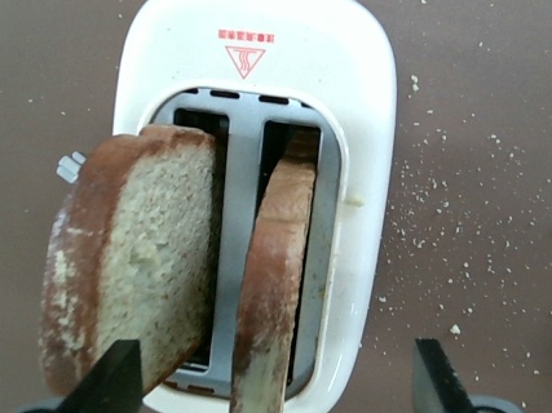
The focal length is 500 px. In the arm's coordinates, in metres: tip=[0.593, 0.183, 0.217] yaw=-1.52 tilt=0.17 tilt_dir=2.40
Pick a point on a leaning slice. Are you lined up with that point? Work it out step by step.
Leaning slice: at (138, 251)
Where the gripper would land: (278, 353)
Gap right in the image ≈ -0.052 m
Gap up in the image ≈ 0.030 m
Image right, in the arm's axes = (cos(yaw), sin(yaw)) = (cos(-1.52), sin(-1.52)) = (0.051, -0.999)
Image up, in the arm's axes = (-sin(yaw), cos(yaw)) = (0.999, 0.051)
Move = gap right · image right + gap up · image up = -0.052 · (0.051, -0.999) + 0.030 · (0.999, 0.051) = (0.027, 0.053) m
Goal = tip + move = (0.593, 0.183) + (0.027, 0.053) = (0.620, 0.236) m
Distance to move = √(0.027² + 0.053²) = 0.059 m
Lined up (within 0.02 m)? 0.059 ≥ 0.02, so no
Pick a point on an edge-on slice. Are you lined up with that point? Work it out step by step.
Edge-on slice: at (273, 301)
Where the gripper would land: (278, 353)
Gap right in the image ≈ -0.001 m
Gap up in the image ≈ 0.019 m
Image right, in the arm's axes = (cos(yaw), sin(yaw)) = (cos(-1.52), sin(-1.52)) = (0.051, -0.999)
Image up, in the arm's axes = (-sin(yaw), cos(yaw)) = (0.999, 0.051)
Move = gap right · image right + gap up · image up = -0.001 · (0.051, -0.999) + 0.019 · (0.999, 0.051) = (0.019, 0.002) m
Goal = tip + move = (0.593, 0.183) + (0.019, 0.002) = (0.612, 0.185) m
Distance to move = √(0.019² + 0.002²) = 0.019 m
Lined up (within 0.02 m)? 0.019 < 0.02, so yes
